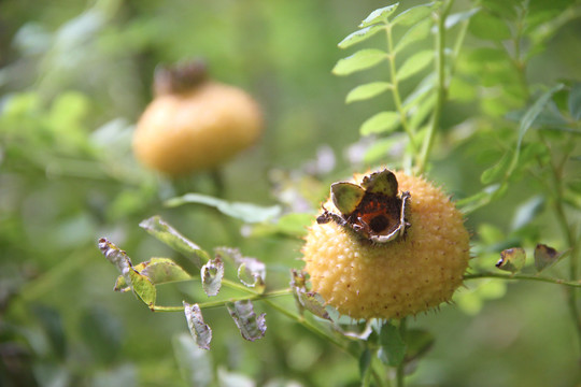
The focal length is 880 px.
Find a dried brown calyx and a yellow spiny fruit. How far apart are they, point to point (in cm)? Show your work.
Dried brown calyx: pixel (370, 208), depth ~ 18.4 cm
Yellow spiny fruit: pixel (391, 261), depth ~ 17.9 cm
Difference in the image plane ~ 1.1 cm
Depth difference = 18.4 - 17.9 = 0.5 cm
Total distance = sqrt(difference in the image plane**2 + depth difference**2) = sqrt(1.1**2 + 0.5**2) = 1.2 cm
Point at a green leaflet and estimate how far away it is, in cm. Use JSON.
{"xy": [229, 208], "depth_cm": 21.6}
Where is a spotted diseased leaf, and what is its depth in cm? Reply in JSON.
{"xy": [156, 273], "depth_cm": 18.6}
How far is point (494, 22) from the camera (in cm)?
22.1
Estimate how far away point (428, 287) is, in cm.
17.9
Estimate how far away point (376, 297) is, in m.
0.18
